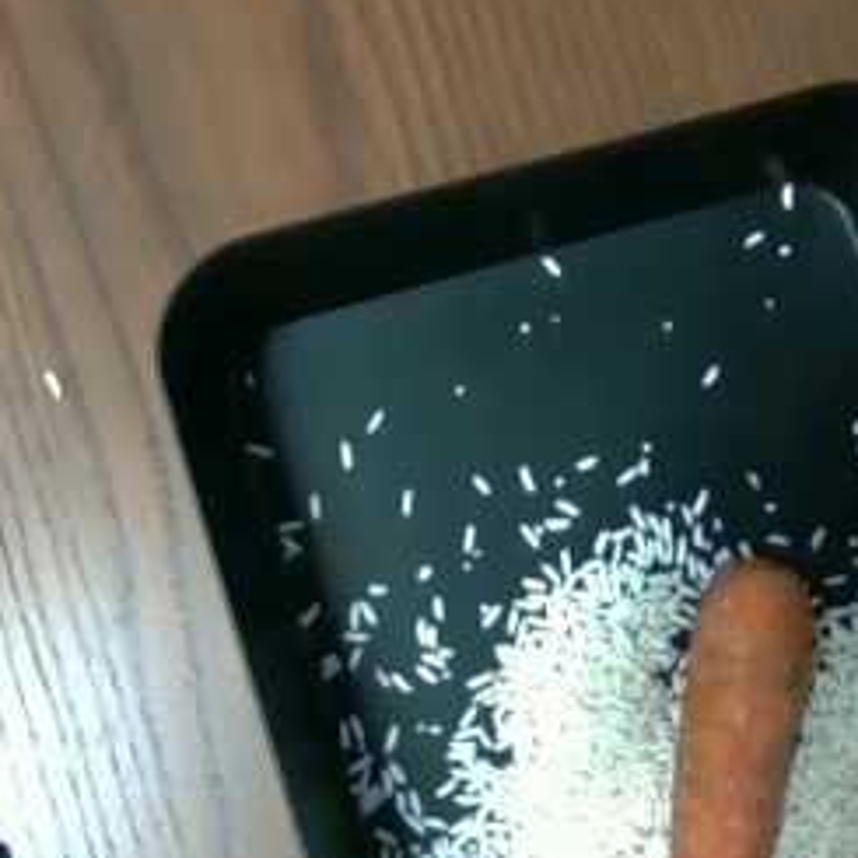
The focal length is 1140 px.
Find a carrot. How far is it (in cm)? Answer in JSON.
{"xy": [754, 618], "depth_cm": 25.9}
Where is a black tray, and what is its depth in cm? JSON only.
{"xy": [386, 302], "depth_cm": 28.1}
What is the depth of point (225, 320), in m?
0.261
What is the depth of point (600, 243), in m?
0.290
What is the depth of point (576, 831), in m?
0.275
